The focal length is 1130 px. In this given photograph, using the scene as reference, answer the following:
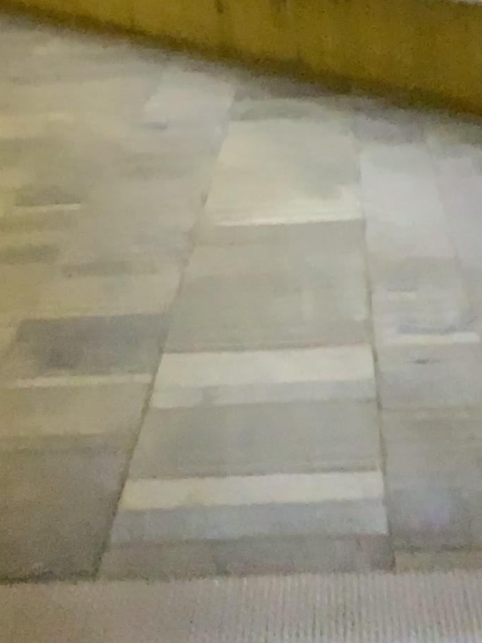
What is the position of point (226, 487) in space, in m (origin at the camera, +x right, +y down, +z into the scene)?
(-0.03, 0.37, 2.52)

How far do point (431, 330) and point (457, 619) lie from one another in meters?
1.17

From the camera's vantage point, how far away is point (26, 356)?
3160mm

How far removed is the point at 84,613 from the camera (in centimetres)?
215

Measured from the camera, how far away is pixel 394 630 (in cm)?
205

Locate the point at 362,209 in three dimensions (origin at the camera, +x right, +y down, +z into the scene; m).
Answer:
(0.43, -0.40, 3.97)

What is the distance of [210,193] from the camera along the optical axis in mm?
4225

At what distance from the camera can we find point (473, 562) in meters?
2.21

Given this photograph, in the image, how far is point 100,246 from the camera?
12.6ft

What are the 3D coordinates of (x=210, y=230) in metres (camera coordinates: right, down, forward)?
(-0.11, -0.32, 3.89)

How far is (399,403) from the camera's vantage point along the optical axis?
2.77m

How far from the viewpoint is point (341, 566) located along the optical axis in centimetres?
223

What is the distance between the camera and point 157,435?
274 cm
